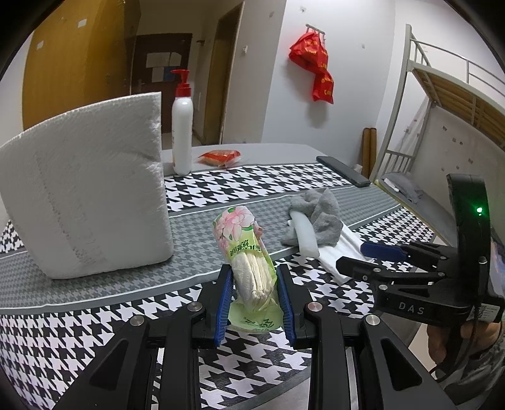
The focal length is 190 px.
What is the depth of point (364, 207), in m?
0.35
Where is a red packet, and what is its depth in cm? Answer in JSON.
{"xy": [220, 156], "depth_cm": 38.9}
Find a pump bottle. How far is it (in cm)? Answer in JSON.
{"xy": [181, 125], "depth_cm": 28.8}
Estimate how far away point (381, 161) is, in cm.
118.8
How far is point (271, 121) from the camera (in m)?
1.33
